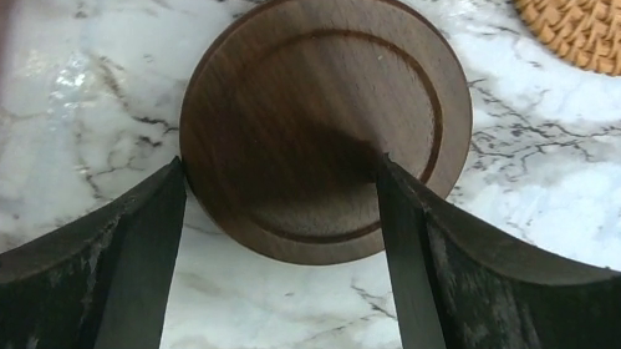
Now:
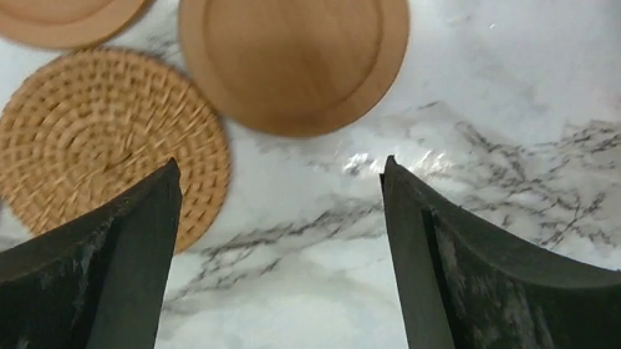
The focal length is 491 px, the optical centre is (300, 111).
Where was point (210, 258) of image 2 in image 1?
out of view
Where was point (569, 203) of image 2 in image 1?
out of view
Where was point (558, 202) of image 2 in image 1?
out of view
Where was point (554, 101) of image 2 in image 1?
out of view
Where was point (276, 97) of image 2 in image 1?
out of view
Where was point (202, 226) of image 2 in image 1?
out of view
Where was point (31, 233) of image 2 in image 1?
out of view
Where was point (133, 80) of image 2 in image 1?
out of view
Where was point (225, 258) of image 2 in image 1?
out of view
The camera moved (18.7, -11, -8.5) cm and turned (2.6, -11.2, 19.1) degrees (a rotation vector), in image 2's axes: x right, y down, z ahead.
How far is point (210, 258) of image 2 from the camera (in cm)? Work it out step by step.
Match in image 1: out of view, so can't triangulate
Estimated depth ≈ 22.2 cm
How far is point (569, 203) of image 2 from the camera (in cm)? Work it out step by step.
Match in image 1: out of view, so can't triangulate
Estimated depth ≈ 22.0 cm
